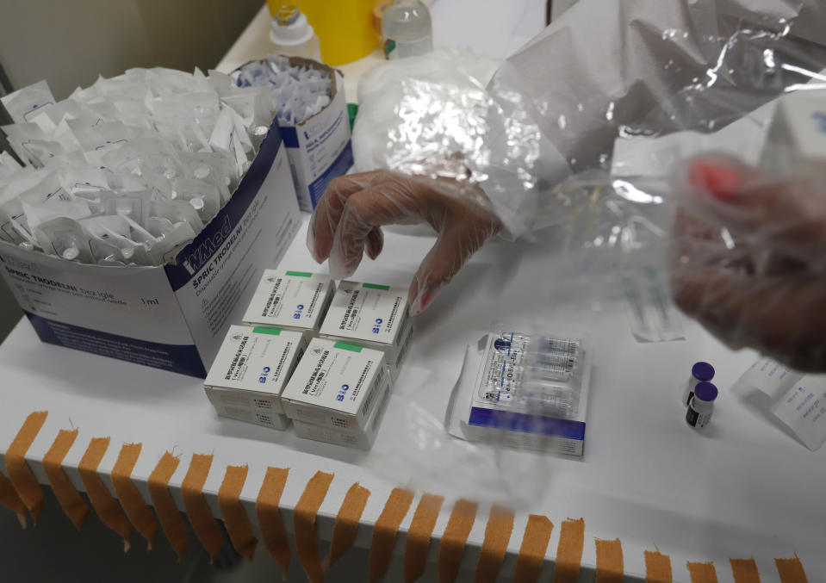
For the log: distance between the blister pack of vials seen at [533, 373] and the transparent latex glove seen at [406, 207]?
Answer: About 161 millimeters, straight-line.
I need to know: is the blue and white box seen at [319, 141] nearer the camera than the white vaccine box seen at [336, 385] is? (yes/no)
Answer: no
Say the depth of the transparent latex glove seen at [406, 207].
Answer: 750 millimeters or so.
I want to know how far point [599, 459] is from the camera.
Answer: 686 millimeters, roughly.
Guess how far point [73, 330] is from the lens.
Answer: Roughly 772 millimeters from the viewpoint.
Straight-line distance, the blue and white box seen at [319, 141] to the white vaccine box seen at [336, 385]?
Answer: Around 244 millimeters, point to point.
How far away does the blister pack of vials sit from the point where this was shot?
Answer: That's 714 millimeters.
